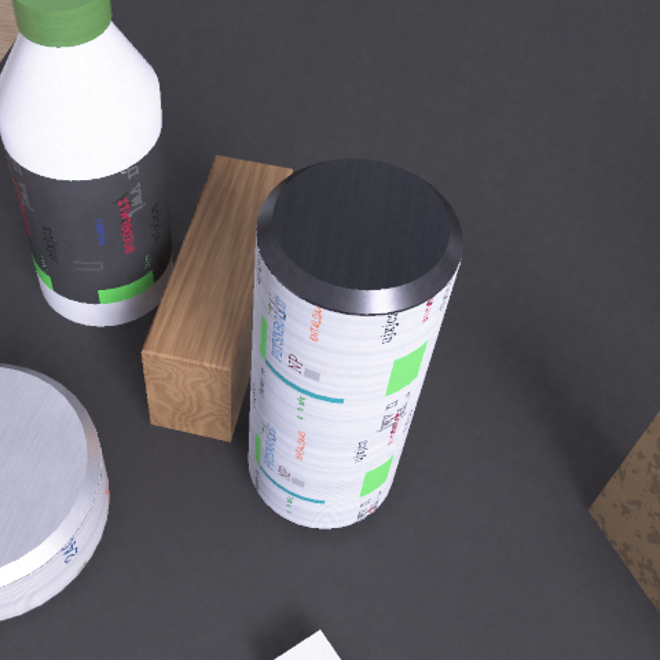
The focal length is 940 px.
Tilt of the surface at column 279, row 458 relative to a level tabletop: 90 deg
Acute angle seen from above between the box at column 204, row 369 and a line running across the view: 79 deg
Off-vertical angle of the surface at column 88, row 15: 0 deg
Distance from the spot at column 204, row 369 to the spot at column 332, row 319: 9.4 centimeters
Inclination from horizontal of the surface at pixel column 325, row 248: 0 deg
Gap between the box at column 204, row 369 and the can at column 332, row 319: 0.8 centimeters
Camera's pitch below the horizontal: 54 deg
